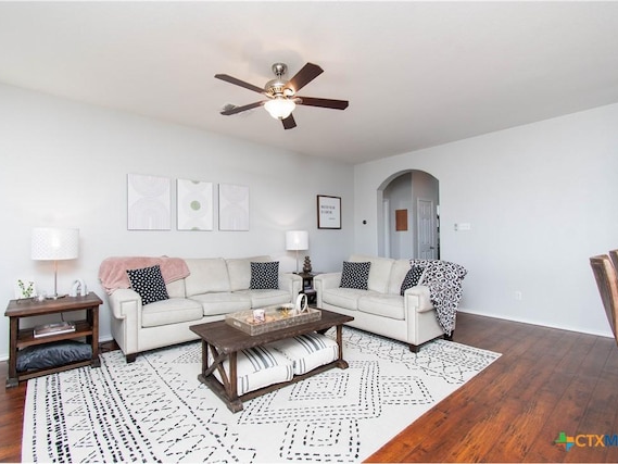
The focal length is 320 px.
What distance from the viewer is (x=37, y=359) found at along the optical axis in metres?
2.65

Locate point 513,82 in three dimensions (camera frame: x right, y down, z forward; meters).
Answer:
(1.96, -1.44, 3.15)

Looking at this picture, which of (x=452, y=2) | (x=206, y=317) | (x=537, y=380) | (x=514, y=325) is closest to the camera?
(x=452, y=2)

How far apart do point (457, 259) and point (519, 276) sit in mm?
865

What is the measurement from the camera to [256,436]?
6.23ft

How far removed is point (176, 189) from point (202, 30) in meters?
2.33

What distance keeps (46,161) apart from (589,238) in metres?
6.18

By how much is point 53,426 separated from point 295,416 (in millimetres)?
1506

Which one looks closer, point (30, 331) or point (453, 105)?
point (30, 331)

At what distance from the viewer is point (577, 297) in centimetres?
400

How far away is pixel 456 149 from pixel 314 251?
2878 millimetres

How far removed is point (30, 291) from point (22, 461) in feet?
6.40

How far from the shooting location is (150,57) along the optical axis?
2593 mm

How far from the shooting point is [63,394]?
7.72ft

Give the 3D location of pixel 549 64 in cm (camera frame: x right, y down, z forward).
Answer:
(207, -145, 285)

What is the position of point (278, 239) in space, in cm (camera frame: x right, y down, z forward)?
(-51, 13, 533)

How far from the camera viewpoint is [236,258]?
4.72m

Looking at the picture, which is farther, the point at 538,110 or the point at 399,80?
the point at 538,110

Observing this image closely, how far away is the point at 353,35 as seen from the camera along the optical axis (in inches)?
92.9

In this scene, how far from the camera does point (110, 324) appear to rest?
3636mm

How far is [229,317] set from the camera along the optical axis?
2700 mm

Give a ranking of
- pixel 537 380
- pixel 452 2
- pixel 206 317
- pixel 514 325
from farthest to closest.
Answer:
pixel 514 325 > pixel 206 317 > pixel 537 380 > pixel 452 2

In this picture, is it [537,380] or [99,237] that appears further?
[99,237]
